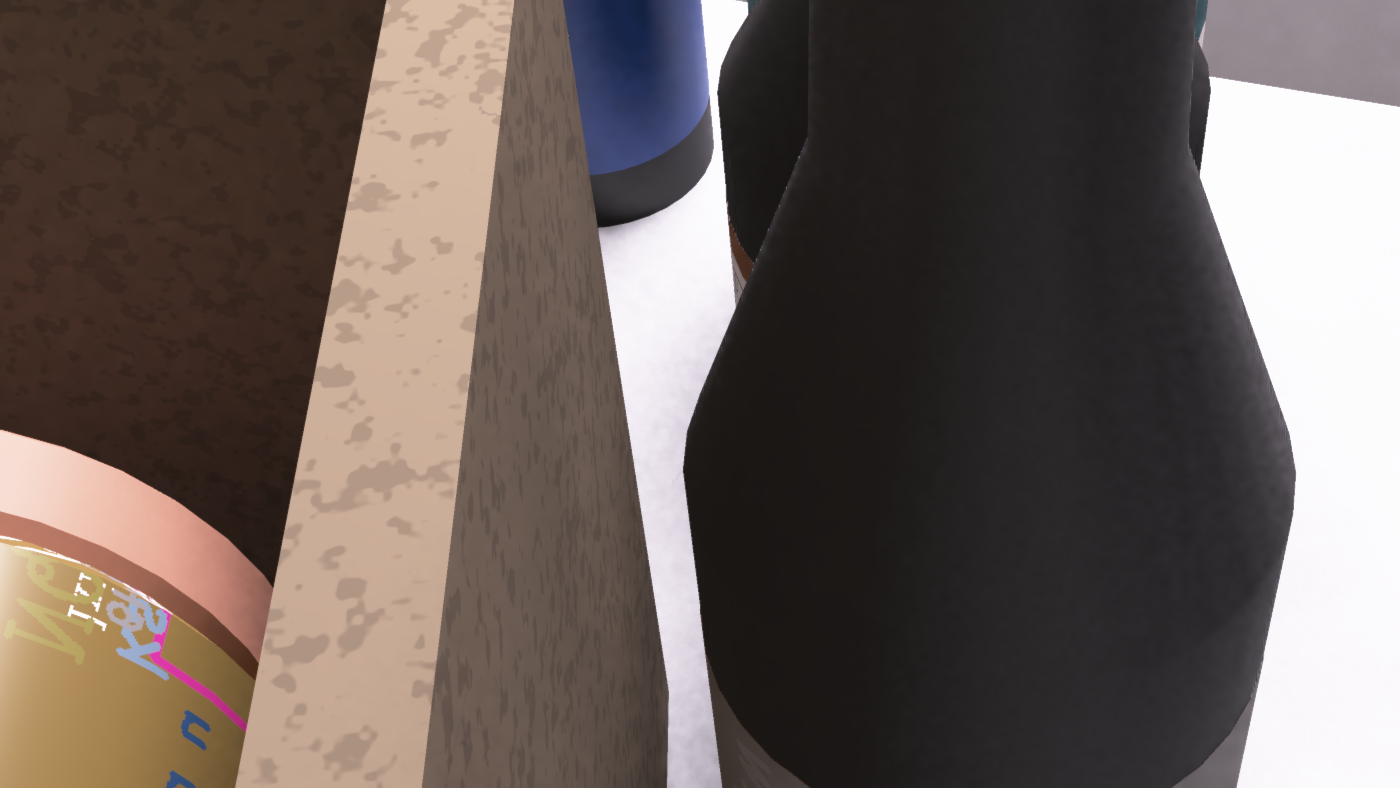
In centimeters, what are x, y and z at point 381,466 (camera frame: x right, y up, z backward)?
(-2.5, -0.6, -16.0)

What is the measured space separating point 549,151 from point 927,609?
0.077 meters

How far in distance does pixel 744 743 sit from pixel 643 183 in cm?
23.6

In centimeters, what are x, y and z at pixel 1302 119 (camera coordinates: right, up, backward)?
(13.3, 6.1, -44.2)

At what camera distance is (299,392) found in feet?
0.906

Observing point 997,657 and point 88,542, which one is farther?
point 88,542

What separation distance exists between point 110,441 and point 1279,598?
0.200m

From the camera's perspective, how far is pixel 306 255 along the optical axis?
0.845 feet

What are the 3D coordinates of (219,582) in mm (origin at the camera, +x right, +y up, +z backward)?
(-55, -21, -228)

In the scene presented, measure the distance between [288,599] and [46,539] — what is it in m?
0.074

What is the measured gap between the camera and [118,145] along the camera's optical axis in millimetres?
245

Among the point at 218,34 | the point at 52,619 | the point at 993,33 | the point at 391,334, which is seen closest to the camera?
the point at 993,33

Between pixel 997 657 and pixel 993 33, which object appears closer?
pixel 993 33

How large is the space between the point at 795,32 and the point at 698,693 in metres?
0.140

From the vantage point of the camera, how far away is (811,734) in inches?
7.61

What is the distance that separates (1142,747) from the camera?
0.189 meters

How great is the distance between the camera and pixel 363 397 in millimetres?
166

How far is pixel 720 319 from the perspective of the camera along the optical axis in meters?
0.413

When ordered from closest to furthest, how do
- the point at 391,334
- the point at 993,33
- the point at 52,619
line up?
the point at 993,33
the point at 391,334
the point at 52,619

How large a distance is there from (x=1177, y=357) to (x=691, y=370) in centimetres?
23.8

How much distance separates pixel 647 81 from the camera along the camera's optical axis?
1.353 ft

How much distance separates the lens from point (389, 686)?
14.5 centimetres
